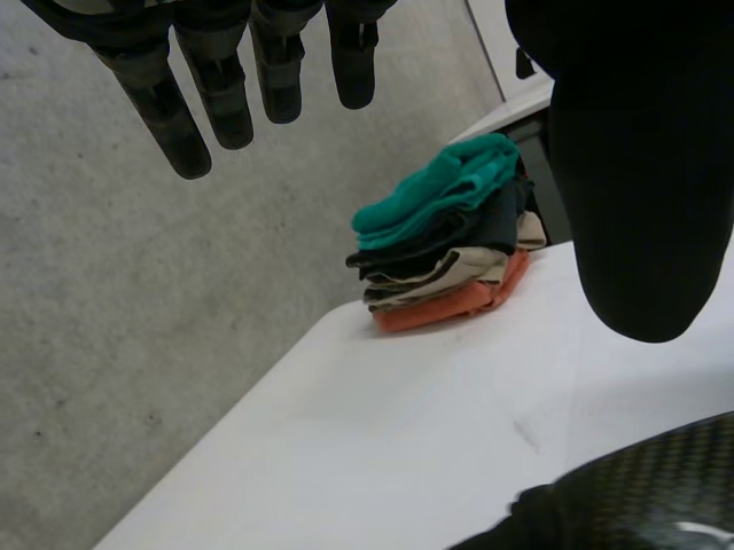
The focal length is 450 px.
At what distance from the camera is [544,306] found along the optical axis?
557 millimetres

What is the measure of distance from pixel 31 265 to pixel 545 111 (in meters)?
1.507

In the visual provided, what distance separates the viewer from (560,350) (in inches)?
18.21

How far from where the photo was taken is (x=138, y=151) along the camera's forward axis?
0.715 meters

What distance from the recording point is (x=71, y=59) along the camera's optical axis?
2.177 feet

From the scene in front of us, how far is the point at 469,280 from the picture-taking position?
22.83 inches

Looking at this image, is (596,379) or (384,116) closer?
(596,379)

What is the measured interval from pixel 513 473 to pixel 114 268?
0.587 m

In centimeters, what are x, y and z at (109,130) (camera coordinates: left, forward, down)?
(39.7, 68.5, -22.9)

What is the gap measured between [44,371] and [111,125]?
1.242 ft

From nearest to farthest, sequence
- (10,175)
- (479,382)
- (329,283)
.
1. (479,382)
2. (10,175)
3. (329,283)

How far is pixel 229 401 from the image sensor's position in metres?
0.744

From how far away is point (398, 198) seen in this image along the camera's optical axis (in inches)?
23.59

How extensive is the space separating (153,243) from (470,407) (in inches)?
21.22

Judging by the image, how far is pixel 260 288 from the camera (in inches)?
33.62

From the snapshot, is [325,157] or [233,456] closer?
[233,456]

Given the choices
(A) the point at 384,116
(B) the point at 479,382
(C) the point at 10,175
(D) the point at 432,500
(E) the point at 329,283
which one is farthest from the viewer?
(A) the point at 384,116

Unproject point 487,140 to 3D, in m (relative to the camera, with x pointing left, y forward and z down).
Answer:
(-0.163, 0.611, -0.189)

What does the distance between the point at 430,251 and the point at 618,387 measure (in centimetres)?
28.1

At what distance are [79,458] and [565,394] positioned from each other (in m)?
0.573

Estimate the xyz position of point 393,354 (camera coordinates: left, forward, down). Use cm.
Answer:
(-3.6, 62.9, 10.6)

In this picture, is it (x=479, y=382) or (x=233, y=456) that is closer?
(x=479, y=382)

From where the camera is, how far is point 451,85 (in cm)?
193.4
